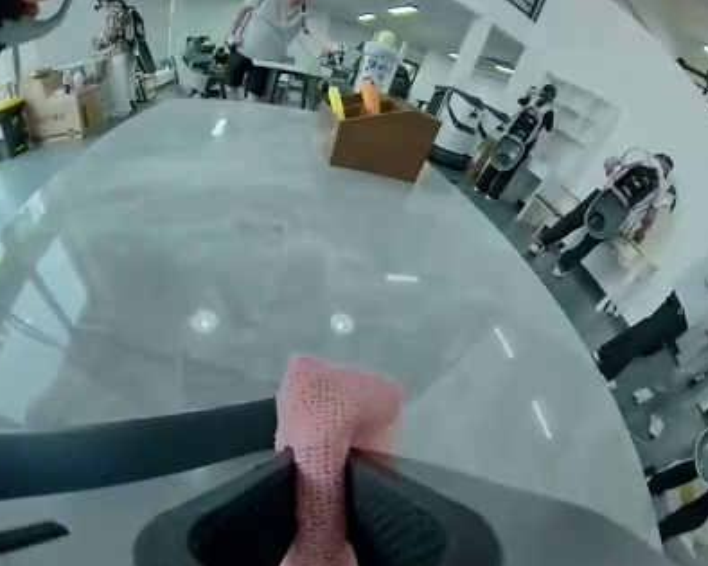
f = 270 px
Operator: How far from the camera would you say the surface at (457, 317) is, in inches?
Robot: About 10 inches
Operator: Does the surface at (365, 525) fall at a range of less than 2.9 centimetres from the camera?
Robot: No
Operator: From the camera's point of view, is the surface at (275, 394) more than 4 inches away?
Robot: Yes
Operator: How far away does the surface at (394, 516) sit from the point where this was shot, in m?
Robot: About 0.07 metres
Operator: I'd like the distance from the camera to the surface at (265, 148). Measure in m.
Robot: About 0.42 metres
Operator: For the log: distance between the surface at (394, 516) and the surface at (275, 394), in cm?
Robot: About 10 centimetres
